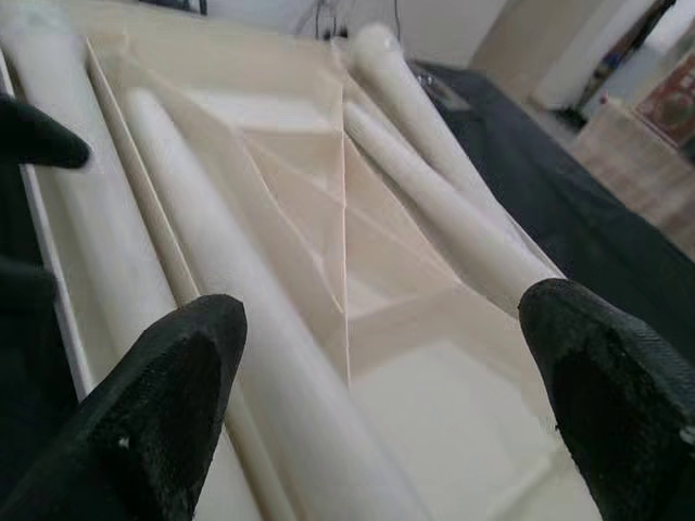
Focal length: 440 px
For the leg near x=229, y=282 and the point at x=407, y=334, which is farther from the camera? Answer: The point at x=407, y=334
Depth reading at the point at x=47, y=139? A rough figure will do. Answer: 18 centimetres
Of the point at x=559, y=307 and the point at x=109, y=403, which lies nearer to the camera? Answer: The point at x=109, y=403
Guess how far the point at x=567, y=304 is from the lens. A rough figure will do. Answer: 9 centimetres
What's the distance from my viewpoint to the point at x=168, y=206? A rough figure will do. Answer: 24 centimetres
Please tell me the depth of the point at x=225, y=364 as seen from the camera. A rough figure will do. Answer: 9 centimetres
